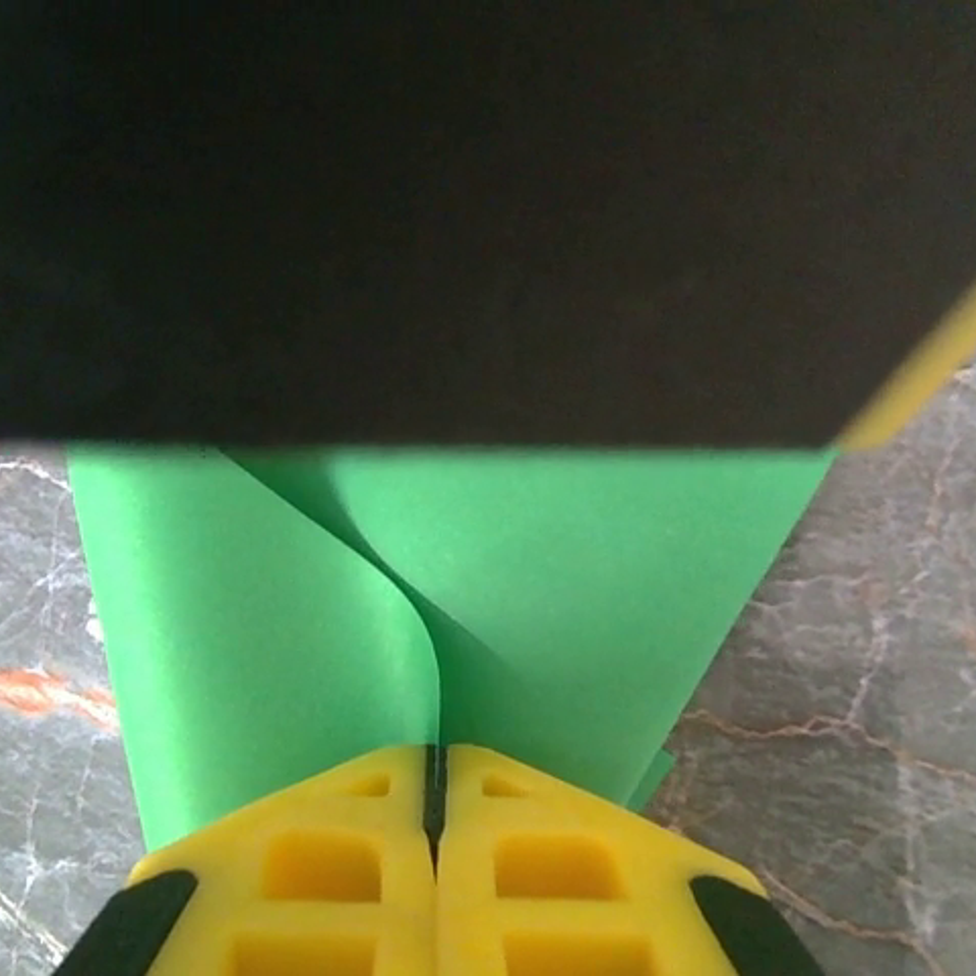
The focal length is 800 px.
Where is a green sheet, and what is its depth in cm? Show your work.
Pixel: (308, 611)
Endpoints: (106, 648), (716, 648)
Apparent span = 716 - 106 = 610 px
True span ≈ 7.6 cm
Distance = focal length · true span / apparent span = 800 · 7.6 / 610 = 10.0 cm
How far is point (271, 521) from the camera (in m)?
0.098
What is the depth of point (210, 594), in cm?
9.8
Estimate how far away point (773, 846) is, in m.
0.086
